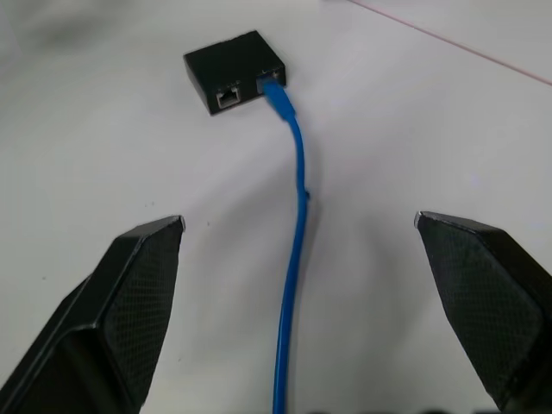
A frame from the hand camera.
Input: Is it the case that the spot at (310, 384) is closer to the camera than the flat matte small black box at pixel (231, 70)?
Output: yes
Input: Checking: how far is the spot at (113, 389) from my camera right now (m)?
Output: 0.062 m
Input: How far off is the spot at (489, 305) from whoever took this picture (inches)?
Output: 2.8 in
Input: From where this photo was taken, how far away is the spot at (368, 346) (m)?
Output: 0.131 m
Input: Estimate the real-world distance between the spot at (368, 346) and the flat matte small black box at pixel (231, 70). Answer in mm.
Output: 170 mm
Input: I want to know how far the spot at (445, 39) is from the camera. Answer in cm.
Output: 24.1 cm
